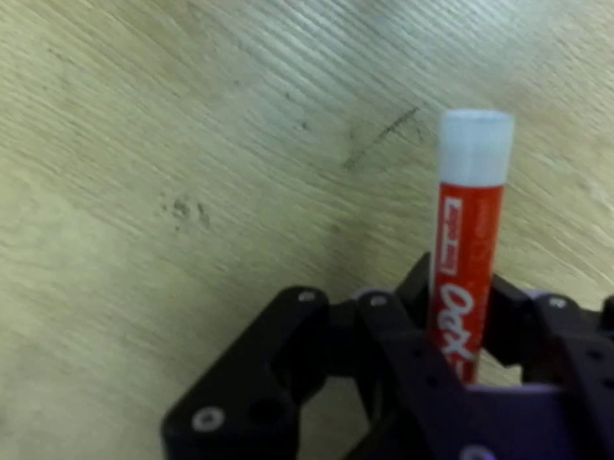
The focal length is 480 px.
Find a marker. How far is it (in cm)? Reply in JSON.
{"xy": [475, 129], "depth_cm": 11.8}
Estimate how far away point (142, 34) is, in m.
0.208
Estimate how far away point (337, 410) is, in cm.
11.9
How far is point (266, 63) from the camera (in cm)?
21.2
